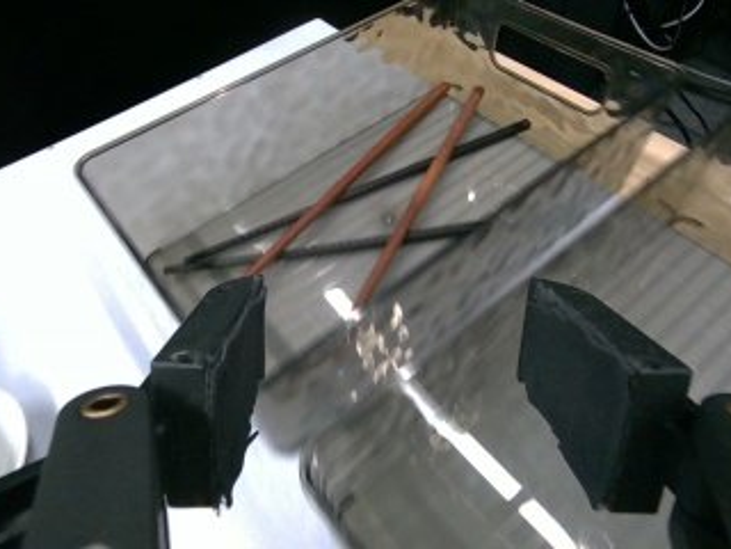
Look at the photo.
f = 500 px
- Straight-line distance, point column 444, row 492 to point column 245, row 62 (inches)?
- 14.2 in
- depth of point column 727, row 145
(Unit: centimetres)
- 24.6 cm
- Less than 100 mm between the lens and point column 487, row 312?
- No
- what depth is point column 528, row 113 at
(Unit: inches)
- 13.0 in
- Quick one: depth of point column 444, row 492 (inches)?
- 8.1 in
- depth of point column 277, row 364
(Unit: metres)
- 0.244 m
